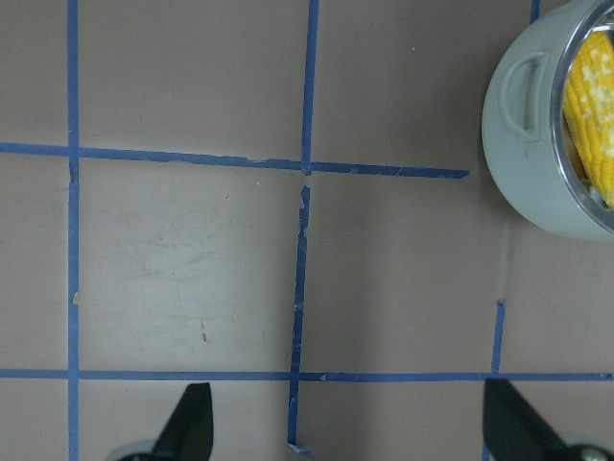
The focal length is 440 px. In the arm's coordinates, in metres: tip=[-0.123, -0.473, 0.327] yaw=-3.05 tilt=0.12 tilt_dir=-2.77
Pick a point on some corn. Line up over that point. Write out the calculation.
Corn: pixel (589, 88)
Going straight down, the gripper lands at: (288, 261)
Gap right in the image ≈ 0.274 m
Gap up in the image ≈ 0.163 m
Image right, in the arm's axes = (cos(yaw), sin(yaw)) = (cos(-3.05), sin(-3.05)) = (-0.996, -0.091)
Image up, in the arm's axes = (-sin(yaw), cos(yaw)) = (0.091, -0.996)
Move = gap right · image right + gap up · image up = 0.274 · (-0.996, -0.091) + 0.163 · (0.091, -0.996) = (-0.258, -0.187) m
New position = tip + move = (-0.123, -0.473) + (-0.258, -0.187) = (-0.381, -0.660) m
Length of the move = √((-0.258)² + (-0.187)²) = 0.319 m
Lined up before moving (within 0.02 m)? 0.319 ≥ 0.02, so no
